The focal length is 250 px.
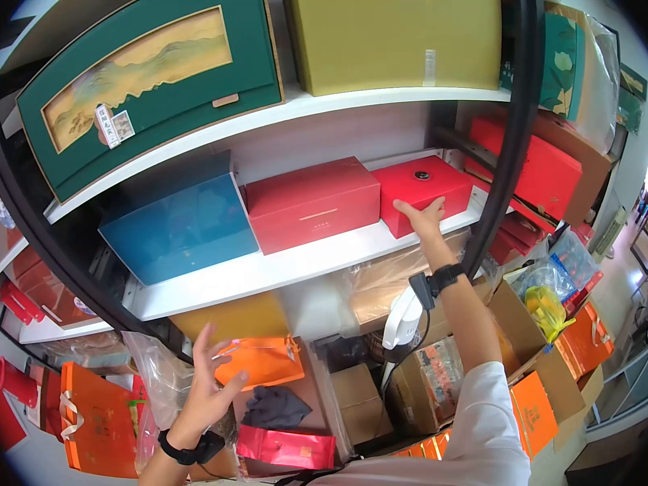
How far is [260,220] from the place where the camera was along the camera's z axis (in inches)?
20.11

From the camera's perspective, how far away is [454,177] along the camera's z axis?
55.4 cm

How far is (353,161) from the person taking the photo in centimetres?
59.7

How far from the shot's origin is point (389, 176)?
1.834 ft

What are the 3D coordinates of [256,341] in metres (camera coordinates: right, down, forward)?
(-0.133, 0.196, 0.452)

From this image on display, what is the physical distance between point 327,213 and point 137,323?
559mm

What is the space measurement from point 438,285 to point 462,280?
0.151 feet

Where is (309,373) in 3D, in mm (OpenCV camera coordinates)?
(-34, 320, 551)

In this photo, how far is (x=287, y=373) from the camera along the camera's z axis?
0.501 m

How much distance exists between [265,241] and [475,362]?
47.6cm

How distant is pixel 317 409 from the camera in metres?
0.468

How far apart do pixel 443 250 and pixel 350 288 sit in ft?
0.881

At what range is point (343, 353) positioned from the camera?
1228 mm

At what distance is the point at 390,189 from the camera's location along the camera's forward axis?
533 millimetres

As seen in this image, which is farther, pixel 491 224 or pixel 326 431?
pixel 491 224

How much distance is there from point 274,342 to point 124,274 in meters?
0.518

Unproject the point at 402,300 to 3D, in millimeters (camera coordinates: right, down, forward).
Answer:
(185, 136, 556)

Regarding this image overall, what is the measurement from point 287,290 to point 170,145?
60.3 centimetres

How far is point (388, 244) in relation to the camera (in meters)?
0.563

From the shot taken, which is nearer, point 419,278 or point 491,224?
point 419,278
